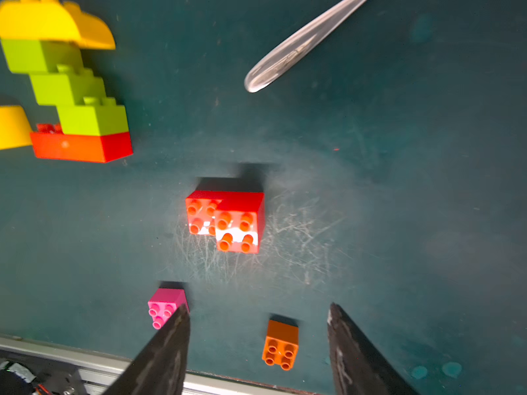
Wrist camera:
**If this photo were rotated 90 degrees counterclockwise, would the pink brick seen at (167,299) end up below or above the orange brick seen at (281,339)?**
below

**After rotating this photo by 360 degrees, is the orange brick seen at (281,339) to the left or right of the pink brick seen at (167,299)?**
right

